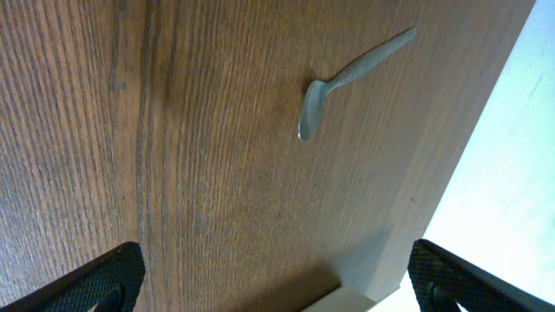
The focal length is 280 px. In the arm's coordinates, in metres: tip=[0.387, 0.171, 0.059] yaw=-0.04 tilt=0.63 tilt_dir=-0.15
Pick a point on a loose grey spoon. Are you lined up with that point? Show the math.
Loose grey spoon: at (362, 66)
Where the gripper would land, going straight down: (195, 165)
Offset right in the image ≈ 0.117 m
Offset up in the image ≈ 0.037 m
Image right, in the arm's axes = (cos(yaw), sin(yaw)) = (cos(-0.04), sin(-0.04)) = (0.999, -0.040)
Image up, in the arm's axes = (-sin(yaw), cos(yaw)) = (0.040, 0.999)
Move = offset right × image right + offset up × image up = 0.117 × (0.999, -0.040) + 0.037 × (0.040, 0.999) = (0.118, 0.032) m
New position = tip + move = (0.387, 0.171) + (0.118, 0.032) = (0.505, 0.203) m
Distance to move = √(0.118² + 0.032²) = 0.122 m
Lined up (within 0.02 m)? 0.122 ≥ 0.02, so no
